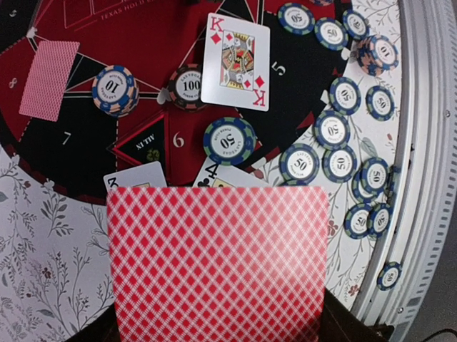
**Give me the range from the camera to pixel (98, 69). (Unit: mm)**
205 mm.

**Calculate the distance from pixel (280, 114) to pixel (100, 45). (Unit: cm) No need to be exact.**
19 cm.

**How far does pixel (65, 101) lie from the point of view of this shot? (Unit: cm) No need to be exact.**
20 cm.

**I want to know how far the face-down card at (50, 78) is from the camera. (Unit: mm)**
201 mm.

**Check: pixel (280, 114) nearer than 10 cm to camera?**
No.

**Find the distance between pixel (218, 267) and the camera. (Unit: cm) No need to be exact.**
6 cm.

